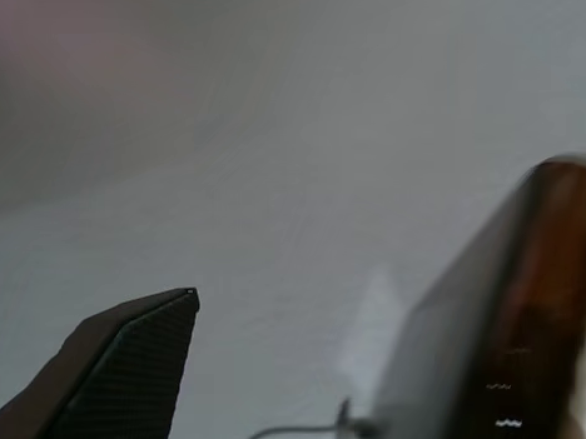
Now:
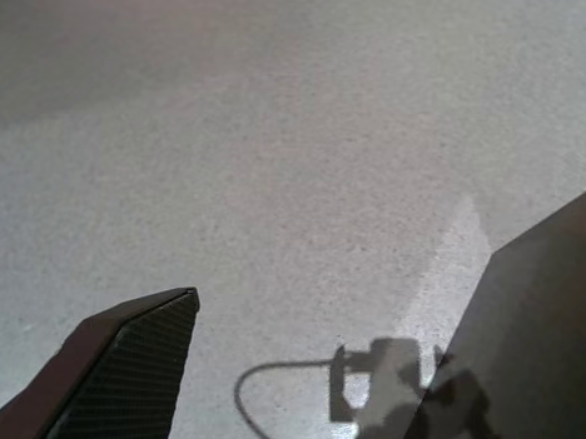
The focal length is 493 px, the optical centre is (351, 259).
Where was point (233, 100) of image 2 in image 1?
[168, 193]
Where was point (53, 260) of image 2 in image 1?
out of view
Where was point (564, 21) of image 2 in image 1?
[459, 105]
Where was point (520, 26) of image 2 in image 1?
[422, 112]
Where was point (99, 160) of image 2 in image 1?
[43, 257]
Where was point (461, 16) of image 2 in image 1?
[370, 106]
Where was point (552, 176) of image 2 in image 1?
[457, 242]
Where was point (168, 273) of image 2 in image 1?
hidden
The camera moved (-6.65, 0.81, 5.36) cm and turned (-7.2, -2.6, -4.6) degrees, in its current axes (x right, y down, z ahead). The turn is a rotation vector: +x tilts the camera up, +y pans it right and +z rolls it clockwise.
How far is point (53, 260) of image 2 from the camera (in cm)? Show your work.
Same point in image 1: out of view, so can't triangulate
Depth ≈ 60.7 cm
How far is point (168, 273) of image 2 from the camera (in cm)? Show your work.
Same point in image 1: hidden, so can't triangulate
Depth ≈ 58.7 cm
